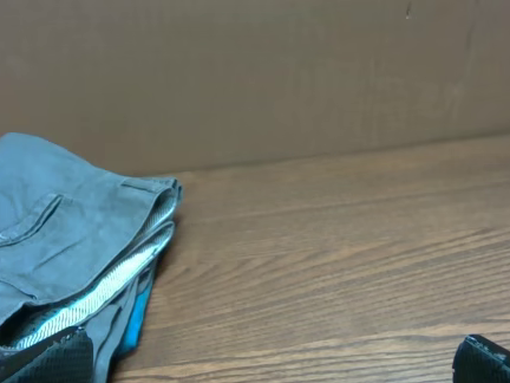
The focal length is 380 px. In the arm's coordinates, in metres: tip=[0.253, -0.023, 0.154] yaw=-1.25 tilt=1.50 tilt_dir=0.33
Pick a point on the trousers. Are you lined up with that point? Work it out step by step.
Trousers: pixel (15, 284)
Where the gripper would land if lowered straight down: below the image
Gap right in the image ≈ -0.193 m
Gap up in the image ≈ 0.144 m
Image right, in the arm's axes = (cos(yaw), sin(yaw)) = (cos(-1.25), sin(-1.25)) = (0.315, -0.949)
Image up, in the arm's axes = (-sin(yaw), cos(yaw)) = (0.949, 0.315)
Move = gap right × image right + gap up × image up = -0.193 × (0.315, -0.949) + 0.144 × (0.949, 0.315) = (0.076, 0.229) m
Target = tip + move = (0.253, -0.023) + (0.076, 0.229) = (0.329, 0.206) m
Distance to move = √(0.076² + 0.229²) = 0.241 m
Lined up (within 0.02 m)? 0.241 ≥ 0.02, so no
